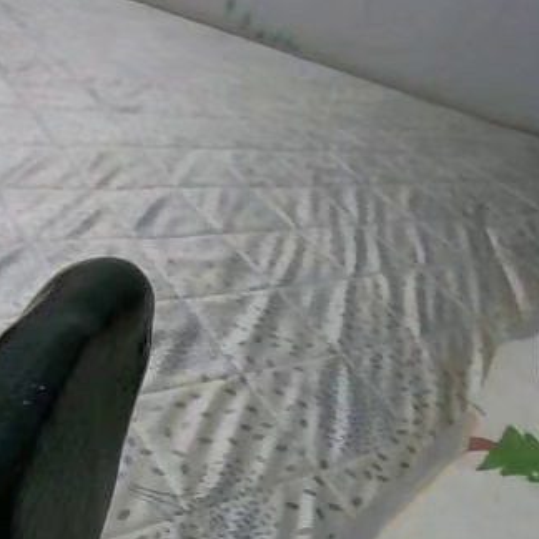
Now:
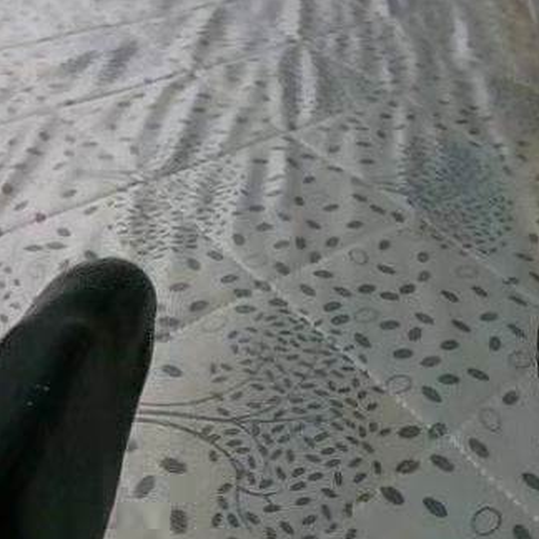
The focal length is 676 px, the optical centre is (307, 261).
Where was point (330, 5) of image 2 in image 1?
[369, 311]
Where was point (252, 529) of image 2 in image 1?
out of view
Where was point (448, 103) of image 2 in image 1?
hidden
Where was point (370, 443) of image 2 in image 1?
out of view
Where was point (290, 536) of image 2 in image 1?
out of view
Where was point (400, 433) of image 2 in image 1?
out of view
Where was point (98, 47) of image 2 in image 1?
[166, 325]
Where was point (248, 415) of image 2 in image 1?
out of view
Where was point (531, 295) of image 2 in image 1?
out of view
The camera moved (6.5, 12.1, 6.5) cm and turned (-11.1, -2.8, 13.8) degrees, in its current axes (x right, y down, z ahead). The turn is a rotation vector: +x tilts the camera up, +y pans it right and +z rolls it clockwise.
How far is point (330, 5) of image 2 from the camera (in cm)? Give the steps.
Match in image 1: (369, 311)
Lens distortion: small
Corrected for the turn = (369, 311) rotated by (11.1, 2.8, -13.8) degrees = (397, 160)
Disparity in y = 160 - 5 = 155 px
Pixels from centre = 160 - 261 = -101 px
Depth = (focal length × move down - pixels from centre × move ahead) / disparity = (676 × 12.1 - (-101) × 6.5) / 155 = (8179.6 - (-656.5)) / 155 = 8836.1 / 155 = 57.0 cm
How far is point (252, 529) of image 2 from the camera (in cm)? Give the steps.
Match in image 1: out of view, so can't triangulate
Depth by eye ≈ 21.6 cm
